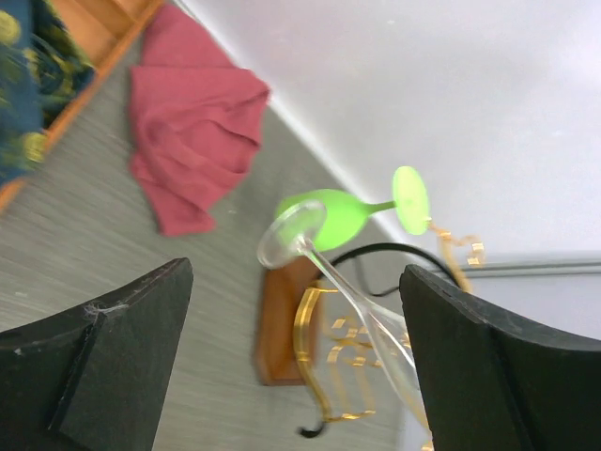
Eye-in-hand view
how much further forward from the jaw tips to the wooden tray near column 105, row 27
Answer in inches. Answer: 14.0 inches ahead.
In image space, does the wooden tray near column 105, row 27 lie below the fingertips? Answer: No.
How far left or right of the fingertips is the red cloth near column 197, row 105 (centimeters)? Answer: Roughly 13.1 centimeters left for the red cloth near column 197, row 105.
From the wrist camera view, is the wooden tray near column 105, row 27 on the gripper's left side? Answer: Yes.
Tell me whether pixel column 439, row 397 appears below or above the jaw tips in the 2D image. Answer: Pixel column 439, row 397 appears below the jaw tips in the 2D image.
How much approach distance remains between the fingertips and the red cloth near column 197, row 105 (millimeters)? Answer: Around 336 millimeters forward.
